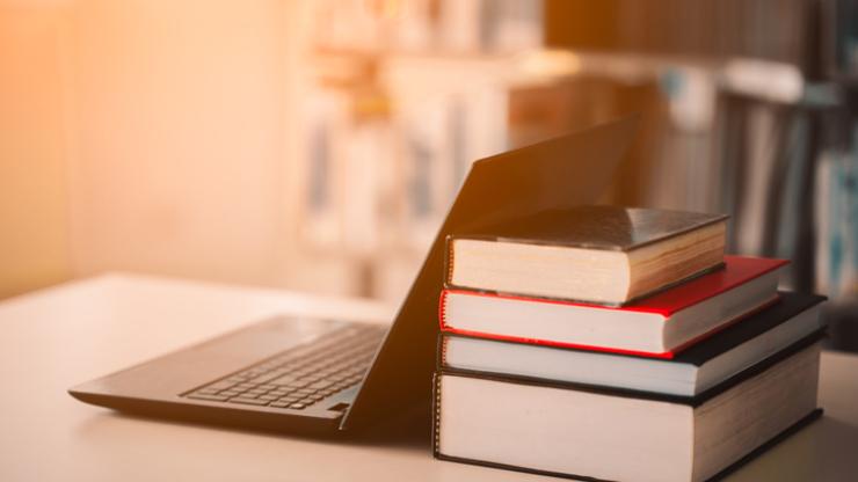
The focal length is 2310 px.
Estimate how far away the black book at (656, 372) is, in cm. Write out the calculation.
Edge pixels: (442, 365), (822, 319)
Real size: about 27.1 cm
Size in pixels = sqrt((822 - 442)^2 + (365 - 319)^2) = 383 px
Depth = focal length * real size / size in pixels = 2310 * 27.1 / 383 = 163.4 cm
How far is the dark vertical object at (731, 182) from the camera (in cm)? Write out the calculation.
Edge pixels: (733, 93), (733, 253)
Real size: about 31.9 cm
Size in pixels = 253 - 93 = 160 px
Depth = focal length * real size / size in pixels = 2310 * 31.9 / 160 = 460.6 cm
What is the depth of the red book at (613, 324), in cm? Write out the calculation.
Edge pixels: (442, 330), (778, 293)
Real size: about 23.8 cm
Size in pixels = sqrt((778 - 442)^2 + (330 - 293)^2) = 338 px
Depth = focal length * real size / size in pixels = 2310 * 23.8 / 338 = 162.7 cm
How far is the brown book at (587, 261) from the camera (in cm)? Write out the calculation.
Edge pixels: (447, 247), (723, 261)
Real size: about 19.5 cm
Size in pixels = sqrt((723 - 447)^2 + (261 - 247)^2) = 276 px
Depth = focal length * real size / size in pixels = 2310 * 19.5 / 276 = 163.2 cm
